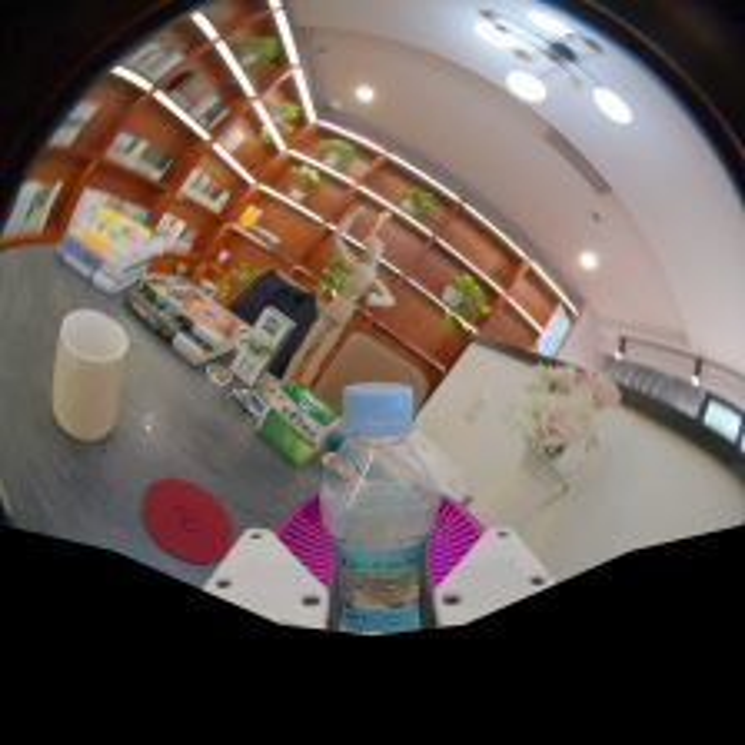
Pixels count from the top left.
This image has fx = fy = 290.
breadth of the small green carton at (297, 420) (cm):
8.4
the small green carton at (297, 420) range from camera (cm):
36.8
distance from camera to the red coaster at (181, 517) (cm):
18.0
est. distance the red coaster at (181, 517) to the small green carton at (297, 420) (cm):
20.6
